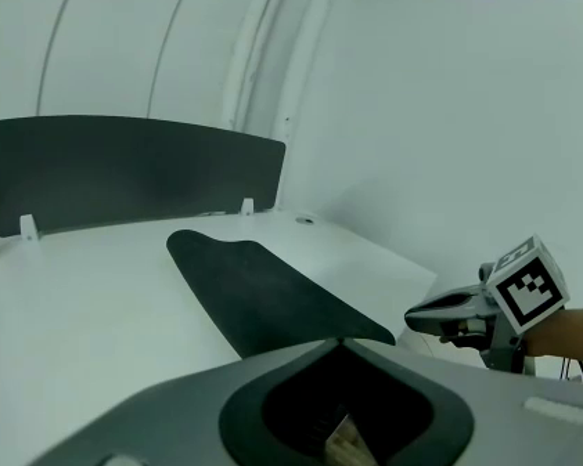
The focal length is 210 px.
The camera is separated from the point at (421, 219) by 58 cm.
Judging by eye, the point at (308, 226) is 73 cm from the camera.
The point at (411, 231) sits 61 cm from the camera.
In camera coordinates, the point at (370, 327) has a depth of 30 cm.
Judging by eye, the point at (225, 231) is 56 cm from the camera.
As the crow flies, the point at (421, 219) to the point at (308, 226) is 38 cm.
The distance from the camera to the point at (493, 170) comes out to 41 cm.
